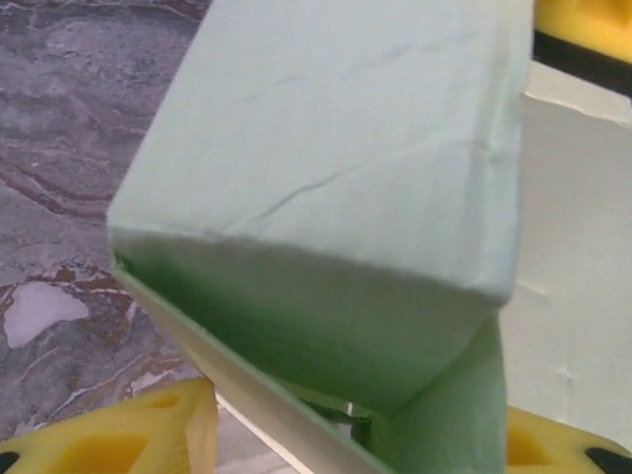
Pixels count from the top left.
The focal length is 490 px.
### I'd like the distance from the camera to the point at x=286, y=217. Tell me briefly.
The range from the camera to the point at x=286, y=217 is 48 millimeters.

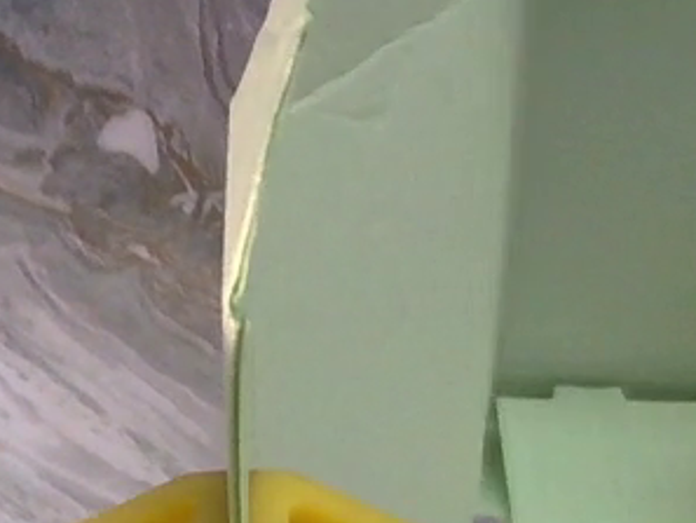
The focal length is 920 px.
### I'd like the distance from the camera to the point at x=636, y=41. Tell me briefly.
The range from the camera to the point at x=636, y=41 is 196 millimeters.

